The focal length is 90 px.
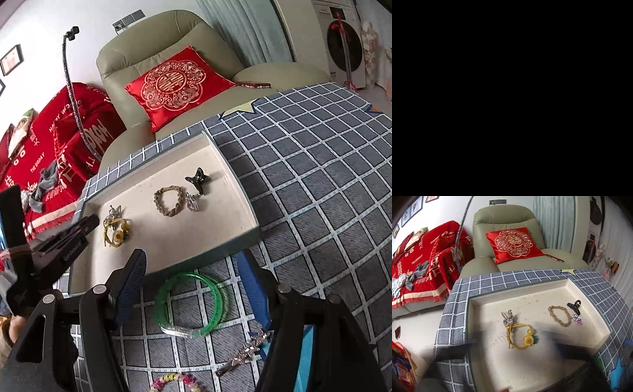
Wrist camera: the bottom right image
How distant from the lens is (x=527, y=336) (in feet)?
0.497

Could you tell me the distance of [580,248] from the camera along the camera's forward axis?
77.5cm

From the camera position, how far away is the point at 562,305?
213mm

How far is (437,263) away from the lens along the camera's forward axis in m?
0.458

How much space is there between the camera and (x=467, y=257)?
94.8 centimetres

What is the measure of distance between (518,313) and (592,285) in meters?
0.337

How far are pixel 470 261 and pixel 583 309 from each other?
2.225 ft

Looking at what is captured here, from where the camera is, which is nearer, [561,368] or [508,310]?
[561,368]

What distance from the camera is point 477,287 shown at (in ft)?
0.907

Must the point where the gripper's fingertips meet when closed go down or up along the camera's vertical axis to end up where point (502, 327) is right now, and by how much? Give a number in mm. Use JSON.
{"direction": "down", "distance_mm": 21}

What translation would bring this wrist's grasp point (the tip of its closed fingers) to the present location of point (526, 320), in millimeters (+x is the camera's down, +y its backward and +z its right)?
(9, -58, 27)

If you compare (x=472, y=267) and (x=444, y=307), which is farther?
(x=472, y=267)

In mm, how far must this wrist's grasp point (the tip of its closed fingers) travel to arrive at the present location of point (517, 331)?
50

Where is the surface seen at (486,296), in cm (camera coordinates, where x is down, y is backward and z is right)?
(-0.6, -21.0, -6.2)

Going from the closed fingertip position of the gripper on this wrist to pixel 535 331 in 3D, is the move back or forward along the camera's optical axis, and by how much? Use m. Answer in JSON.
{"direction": "forward", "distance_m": 0.039}

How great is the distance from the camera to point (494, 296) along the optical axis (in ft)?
0.708

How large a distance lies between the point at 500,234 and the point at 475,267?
408 millimetres

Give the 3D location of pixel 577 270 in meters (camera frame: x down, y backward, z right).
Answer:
(-0.140, -0.354, 0.308)

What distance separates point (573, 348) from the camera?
0.445 ft

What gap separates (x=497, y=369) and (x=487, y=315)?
11.8cm

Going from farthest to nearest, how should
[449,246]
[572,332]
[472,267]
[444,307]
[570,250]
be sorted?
[570,250]
[449,246]
[472,267]
[444,307]
[572,332]

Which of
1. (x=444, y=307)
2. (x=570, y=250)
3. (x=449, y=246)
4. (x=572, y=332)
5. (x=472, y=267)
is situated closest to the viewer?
(x=572, y=332)

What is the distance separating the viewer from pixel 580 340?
0.145m

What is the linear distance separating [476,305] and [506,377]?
17.0 centimetres

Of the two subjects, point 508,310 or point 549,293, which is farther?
point 549,293

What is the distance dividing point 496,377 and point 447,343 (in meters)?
0.127

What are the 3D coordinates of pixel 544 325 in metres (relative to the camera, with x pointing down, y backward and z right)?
(0.054, -0.178, 0.064)
